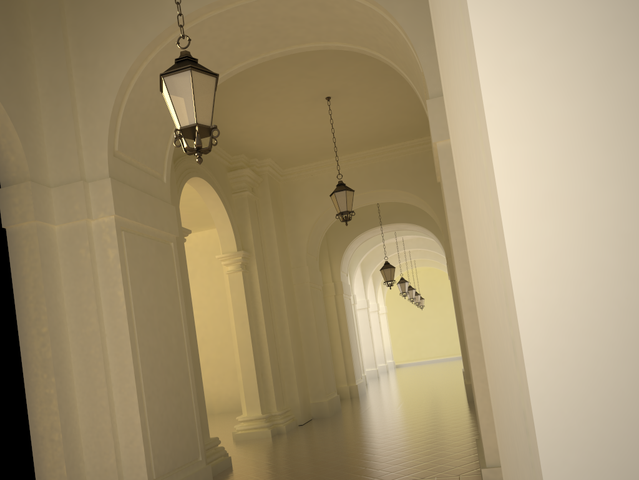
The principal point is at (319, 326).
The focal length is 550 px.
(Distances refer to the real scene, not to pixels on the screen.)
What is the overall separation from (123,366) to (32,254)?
1.55 meters

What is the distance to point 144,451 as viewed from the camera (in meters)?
6.06

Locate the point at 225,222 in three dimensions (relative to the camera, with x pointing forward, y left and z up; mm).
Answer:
(12425, 2135, 2372)

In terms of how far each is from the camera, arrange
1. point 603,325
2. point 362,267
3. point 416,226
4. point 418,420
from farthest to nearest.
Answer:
point 362,267 → point 416,226 → point 418,420 → point 603,325

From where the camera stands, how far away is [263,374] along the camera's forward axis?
1284cm

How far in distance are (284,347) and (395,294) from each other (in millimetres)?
27843

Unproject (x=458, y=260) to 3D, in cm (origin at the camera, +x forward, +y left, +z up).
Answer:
(526, -134, 64)

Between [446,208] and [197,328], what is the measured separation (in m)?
15.9

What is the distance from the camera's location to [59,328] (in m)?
6.06

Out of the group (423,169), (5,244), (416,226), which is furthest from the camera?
(416,226)

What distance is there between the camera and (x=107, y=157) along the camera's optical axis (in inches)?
244

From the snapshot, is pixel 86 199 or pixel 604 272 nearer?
pixel 604 272

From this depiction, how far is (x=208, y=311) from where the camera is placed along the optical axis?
65.6 ft

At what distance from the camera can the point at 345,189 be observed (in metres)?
10.4

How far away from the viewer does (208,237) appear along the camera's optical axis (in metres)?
20.0

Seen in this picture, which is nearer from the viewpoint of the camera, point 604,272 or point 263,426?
point 604,272

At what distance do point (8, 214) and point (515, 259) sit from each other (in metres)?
6.41

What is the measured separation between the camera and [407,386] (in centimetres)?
2000

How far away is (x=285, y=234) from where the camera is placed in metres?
14.5

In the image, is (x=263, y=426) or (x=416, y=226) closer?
(x=263, y=426)

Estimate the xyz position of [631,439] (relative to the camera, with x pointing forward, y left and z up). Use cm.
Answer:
(83, -47, -17)

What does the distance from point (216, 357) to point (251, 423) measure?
785cm

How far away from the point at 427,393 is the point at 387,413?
3.68 metres
